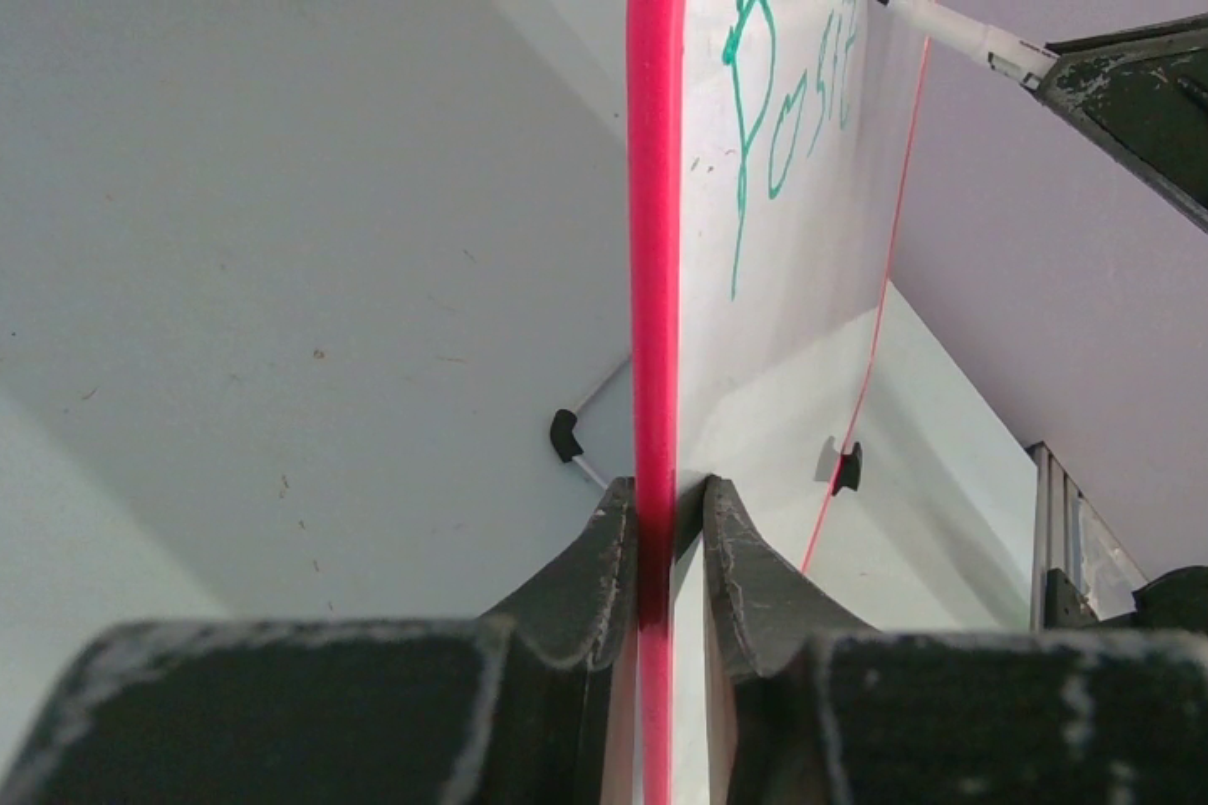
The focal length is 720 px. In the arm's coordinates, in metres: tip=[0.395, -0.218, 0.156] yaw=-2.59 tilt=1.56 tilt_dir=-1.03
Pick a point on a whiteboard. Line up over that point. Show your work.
Whiteboard: pixel (786, 76)
Going straight down, the gripper lands at: (676, 495)
Offset right in the picture ≈ -0.025 m (measured parallel to the ground, though from here the point appears right of the landing spot)
Offset up in the picture ≈ 0.048 m
Picture right, in the arm's axes = (cos(yaw), sin(yaw)) = (cos(-2.59), sin(-2.59)) = (-0.852, -0.524)
Picture up, in the arm's axes = (-sin(yaw), cos(yaw)) = (0.524, -0.852)
Move = offset right × picture right + offset up × picture up = -0.025 × (-0.852, -0.524) + 0.048 × (0.524, -0.852) = (0.046, -0.028) m
Target = tip + move = (0.395, -0.218) + (0.046, -0.028) = (0.441, -0.246) m
Distance to move = √(0.046² + (-0.028)²) = 0.054 m
Lined up already (within 0.02 m)? 0.054 ≥ 0.02, so no
